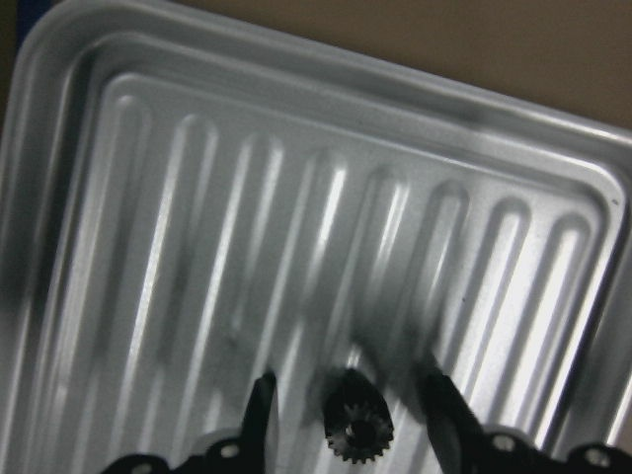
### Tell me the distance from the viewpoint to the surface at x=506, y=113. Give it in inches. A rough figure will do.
5 in

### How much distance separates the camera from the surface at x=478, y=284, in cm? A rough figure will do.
15 cm

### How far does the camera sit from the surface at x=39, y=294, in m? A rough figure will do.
0.14 m

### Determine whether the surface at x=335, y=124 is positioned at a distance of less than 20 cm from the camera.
Yes

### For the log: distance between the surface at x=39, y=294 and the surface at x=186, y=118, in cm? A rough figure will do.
7 cm

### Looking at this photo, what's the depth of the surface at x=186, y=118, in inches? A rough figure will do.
5 in

